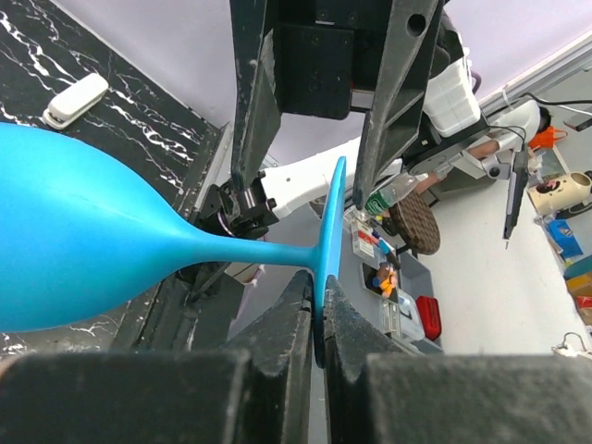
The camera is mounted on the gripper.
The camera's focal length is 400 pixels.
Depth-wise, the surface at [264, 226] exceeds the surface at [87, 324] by 11.1 cm.
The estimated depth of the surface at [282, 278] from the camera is 74.3 cm.
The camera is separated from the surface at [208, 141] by 77.1 cm.
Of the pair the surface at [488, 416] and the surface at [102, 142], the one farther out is the surface at [102, 142].
